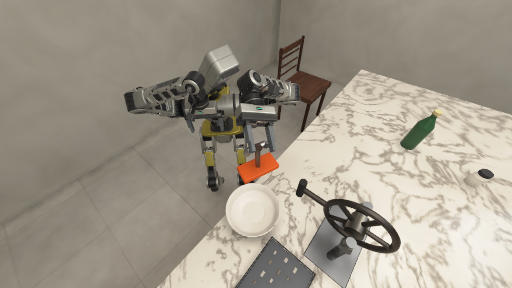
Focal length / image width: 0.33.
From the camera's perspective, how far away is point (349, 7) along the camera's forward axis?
243.8cm

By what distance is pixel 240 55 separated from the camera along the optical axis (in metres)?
2.954

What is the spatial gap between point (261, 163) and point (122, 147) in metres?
2.292

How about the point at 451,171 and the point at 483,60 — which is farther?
the point at 483,60

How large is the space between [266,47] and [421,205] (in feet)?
10.881

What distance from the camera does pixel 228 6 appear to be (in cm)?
237.0

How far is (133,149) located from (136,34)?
127.0 centimetres

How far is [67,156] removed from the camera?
181.0 cm

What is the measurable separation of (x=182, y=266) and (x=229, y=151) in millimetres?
1588

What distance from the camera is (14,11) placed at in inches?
47.24

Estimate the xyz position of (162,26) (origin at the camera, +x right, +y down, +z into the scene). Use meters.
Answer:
(-0.969, -1.218, 1.900)

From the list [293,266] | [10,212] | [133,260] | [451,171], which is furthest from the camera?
[10,212]

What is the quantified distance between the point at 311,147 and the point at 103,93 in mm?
2020

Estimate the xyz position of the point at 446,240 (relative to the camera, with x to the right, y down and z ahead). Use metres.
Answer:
(0.733, 0.371, 0.705)

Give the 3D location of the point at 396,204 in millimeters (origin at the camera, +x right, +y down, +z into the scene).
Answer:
(613, 264, 800)

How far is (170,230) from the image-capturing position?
1.627 m

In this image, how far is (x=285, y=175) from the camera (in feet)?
2.957

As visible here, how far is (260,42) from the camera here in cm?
317.0

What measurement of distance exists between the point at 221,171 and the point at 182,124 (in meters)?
0.993

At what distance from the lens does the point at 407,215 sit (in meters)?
0.768

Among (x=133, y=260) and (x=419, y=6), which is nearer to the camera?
(x=133, y=260)

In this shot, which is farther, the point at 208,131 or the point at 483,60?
the point at 483,60

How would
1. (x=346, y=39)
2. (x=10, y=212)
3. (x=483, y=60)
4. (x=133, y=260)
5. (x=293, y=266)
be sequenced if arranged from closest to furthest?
(x=293, y=266) → (x=133, y=260) → (x=10, y=212) → (x=483, y=60) → (x=346, y=39)
